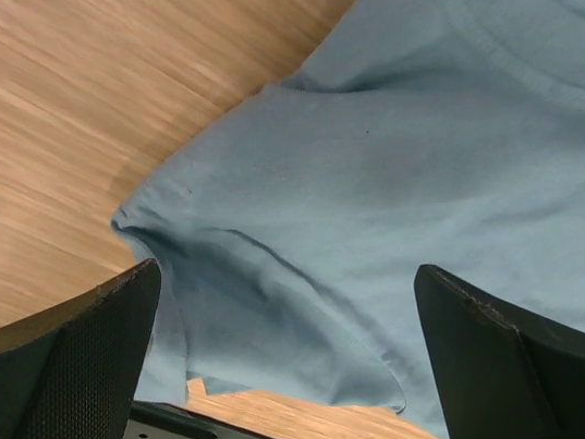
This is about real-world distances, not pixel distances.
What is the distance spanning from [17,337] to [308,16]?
4.98 inches

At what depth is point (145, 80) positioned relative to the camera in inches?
6.30

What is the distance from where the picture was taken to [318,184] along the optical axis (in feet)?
0.560

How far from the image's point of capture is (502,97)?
16.2cm

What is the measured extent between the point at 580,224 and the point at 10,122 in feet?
0.834

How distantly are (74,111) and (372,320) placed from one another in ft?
0.588

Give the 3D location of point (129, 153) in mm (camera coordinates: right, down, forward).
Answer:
(-68, -28, 178)

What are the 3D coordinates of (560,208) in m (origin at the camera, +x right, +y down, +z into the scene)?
(0.124, -0.005, 0.194)

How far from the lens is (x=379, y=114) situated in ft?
0.524

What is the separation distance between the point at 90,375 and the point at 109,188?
0.109 meters

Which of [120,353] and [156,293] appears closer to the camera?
[120,353]

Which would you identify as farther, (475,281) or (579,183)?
(475,281)

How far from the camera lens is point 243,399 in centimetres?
28.9

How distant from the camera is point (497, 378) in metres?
0.090

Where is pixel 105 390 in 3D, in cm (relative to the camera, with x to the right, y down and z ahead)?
(-4.6, 4.2, 10.4)

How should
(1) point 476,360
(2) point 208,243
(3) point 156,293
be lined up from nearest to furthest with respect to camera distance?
(1) point 476,360
(3) point 156,293
(2) point 208,243

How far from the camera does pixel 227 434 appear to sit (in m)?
0.313

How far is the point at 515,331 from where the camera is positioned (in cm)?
8.5

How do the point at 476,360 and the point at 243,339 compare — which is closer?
the point at 476,360

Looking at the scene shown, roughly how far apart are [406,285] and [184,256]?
114 mm

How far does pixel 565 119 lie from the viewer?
0.167 metres

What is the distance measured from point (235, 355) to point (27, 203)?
4.72 inches

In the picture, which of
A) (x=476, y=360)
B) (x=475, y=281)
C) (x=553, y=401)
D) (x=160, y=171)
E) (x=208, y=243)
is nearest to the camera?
(x=553, y=401)
